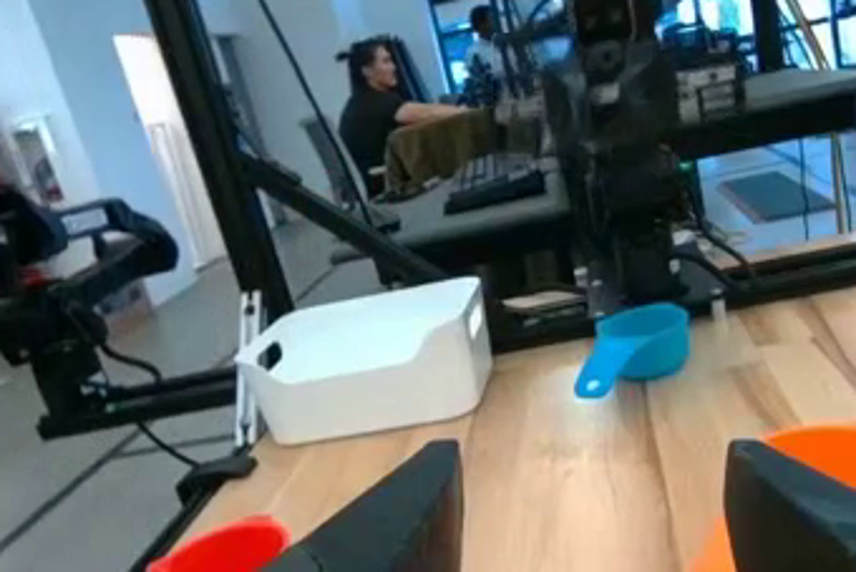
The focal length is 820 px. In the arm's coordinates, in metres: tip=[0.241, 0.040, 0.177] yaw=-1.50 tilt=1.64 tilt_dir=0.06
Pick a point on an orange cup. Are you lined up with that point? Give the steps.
Orange cup: pixel (854, 452)
Where the gripper would land, going straight down: below the image
Error right in the image: about 0.117 m
Error up in the image: about 0.257 m
Image right, in the arm's axes = (cos(yaw), sin(yaw)) = (cos(-1.50), sin(-1.50)) = (0.071, -0.997)
Image up, in the arm's axes = (-sin(yaw), cos(yaw)) = (0.997, 0.071)
Move = error right * image right + error up * image up = 0.117 * (0.071, -0.997) + 0.257 * (0.997, 0.071) = (0.265, -0.098) m
Target = tip + move = (0.241, 0.040) + (0.265, -0.098) = (0.506, -0.058) m
Distance to move = sqrt(0.265^2 + (-0.098)^2) = 0.283 m
Lined up (within 0.02 m)? 0.283 >= 0.02, so no
